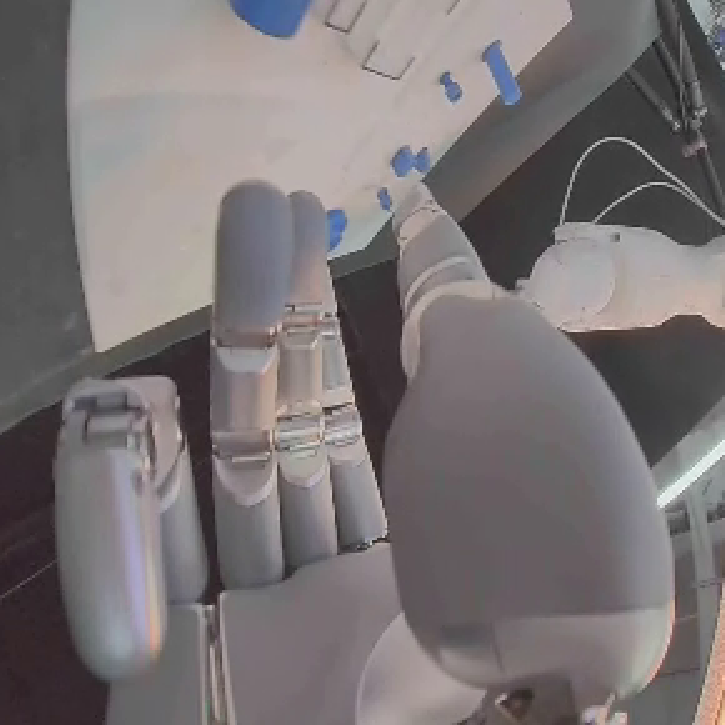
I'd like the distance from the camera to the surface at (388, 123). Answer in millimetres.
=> It's 259 mm away.
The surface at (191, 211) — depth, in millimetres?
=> Maybe 212 mm.
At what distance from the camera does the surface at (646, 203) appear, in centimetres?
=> About 53 cm from the camera.
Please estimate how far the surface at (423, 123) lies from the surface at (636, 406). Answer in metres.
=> Around 1.03 m.
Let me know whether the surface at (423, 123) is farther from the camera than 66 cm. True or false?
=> False.
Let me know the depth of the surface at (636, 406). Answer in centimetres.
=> 85 cm, roughly.
